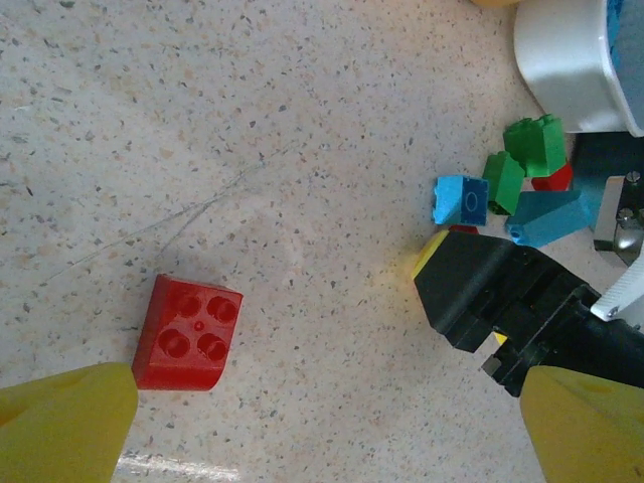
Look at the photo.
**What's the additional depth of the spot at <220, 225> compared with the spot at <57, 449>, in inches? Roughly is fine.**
4 inches

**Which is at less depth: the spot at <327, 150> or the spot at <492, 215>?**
The spot at <327, 150>

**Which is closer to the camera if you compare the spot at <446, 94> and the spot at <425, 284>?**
The spot at <425, 284>

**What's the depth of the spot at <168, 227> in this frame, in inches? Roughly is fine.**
6 inches

